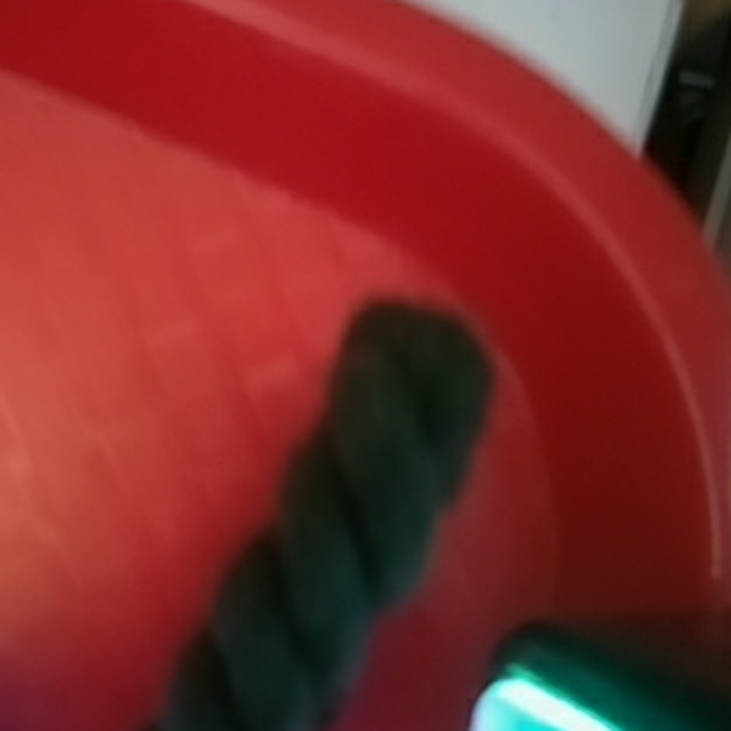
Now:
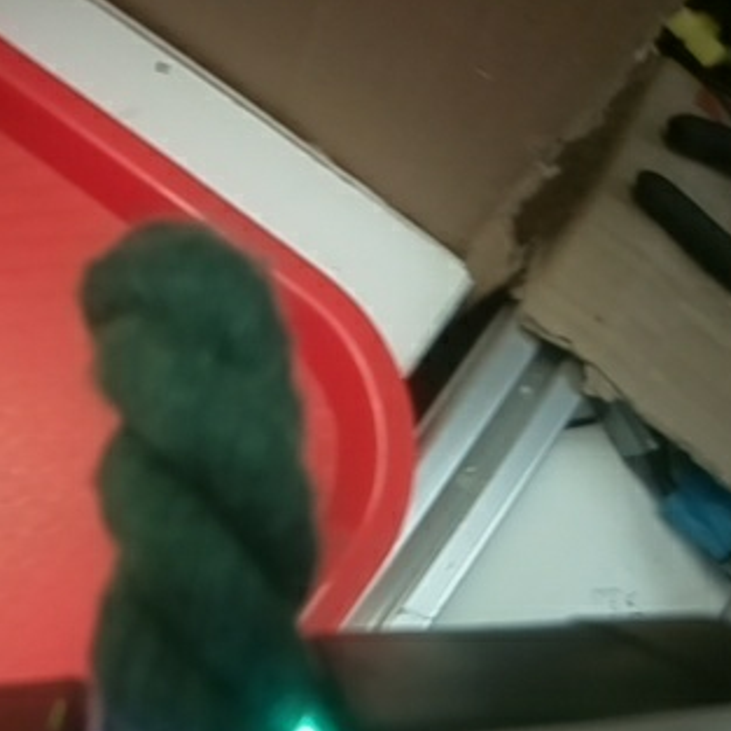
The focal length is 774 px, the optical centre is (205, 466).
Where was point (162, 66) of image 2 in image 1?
out of view
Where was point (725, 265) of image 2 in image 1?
out of view
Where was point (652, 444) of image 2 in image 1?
out of view
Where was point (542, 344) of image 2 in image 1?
out of view
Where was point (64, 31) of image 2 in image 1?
out of view
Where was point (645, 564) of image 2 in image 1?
out of view
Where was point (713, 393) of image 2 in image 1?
out of view
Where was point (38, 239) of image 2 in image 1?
out of view
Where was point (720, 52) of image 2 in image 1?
out of view
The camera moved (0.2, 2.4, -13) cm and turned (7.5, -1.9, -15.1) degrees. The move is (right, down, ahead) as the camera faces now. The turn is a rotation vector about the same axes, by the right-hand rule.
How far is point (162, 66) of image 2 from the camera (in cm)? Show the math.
Same point in image 1: out of view, so can't triangulate
Depth by eye ~ 23.7 cm
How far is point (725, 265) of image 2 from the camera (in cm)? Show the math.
Same point in image 1: out of view, so can't triangulate
Depth by eye ~ 21.3 cm
